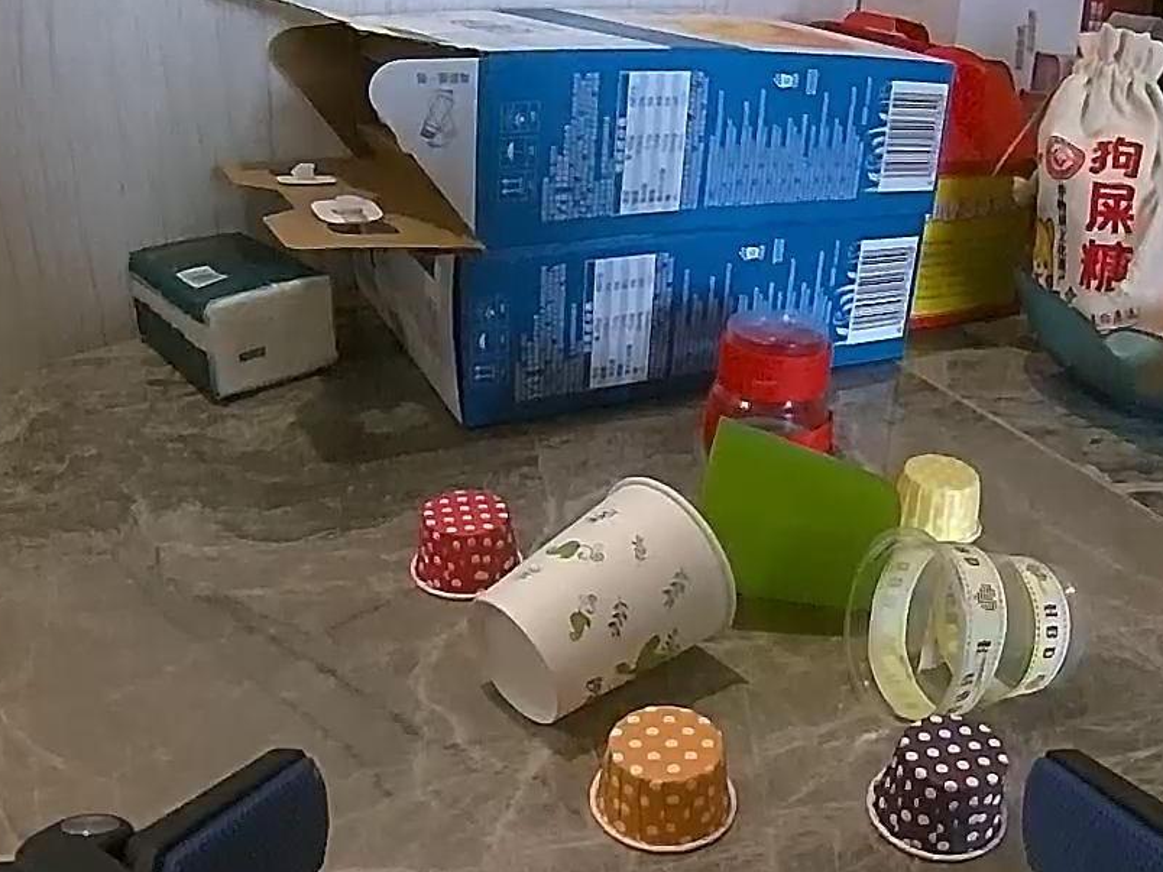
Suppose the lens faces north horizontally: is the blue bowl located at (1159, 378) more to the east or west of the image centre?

east

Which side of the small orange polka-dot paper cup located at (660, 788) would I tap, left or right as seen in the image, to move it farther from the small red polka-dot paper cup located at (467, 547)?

left

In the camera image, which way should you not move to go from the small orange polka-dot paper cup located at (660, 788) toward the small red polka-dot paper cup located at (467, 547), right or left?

right

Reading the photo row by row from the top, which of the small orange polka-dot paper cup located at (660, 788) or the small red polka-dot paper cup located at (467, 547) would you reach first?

the small red polka-dot paper cup

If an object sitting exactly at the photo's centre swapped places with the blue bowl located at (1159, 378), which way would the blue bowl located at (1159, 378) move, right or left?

left

